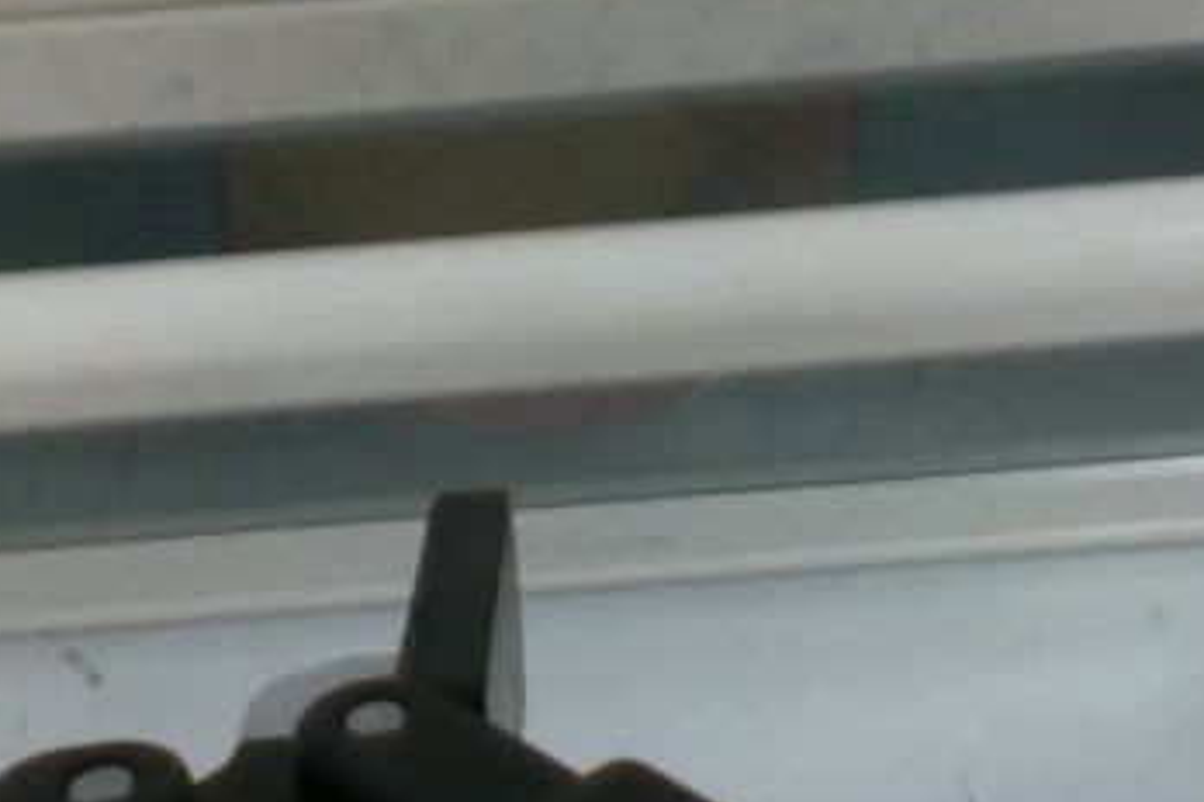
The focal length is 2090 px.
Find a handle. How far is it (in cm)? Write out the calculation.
Location: (638, 309)
Edges: (629, 226), (642, 378)
Size in the image = sqrt((642 - 629)^2 + (378 - 226)^2) = 153 px
True size: about 2.1 cm
Distance = focal length * true size / size in the image = 2090 * 2.1 / 153 = 28.7 cm
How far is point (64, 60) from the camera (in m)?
0.295
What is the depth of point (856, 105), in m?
0.328
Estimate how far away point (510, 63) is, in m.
0.301
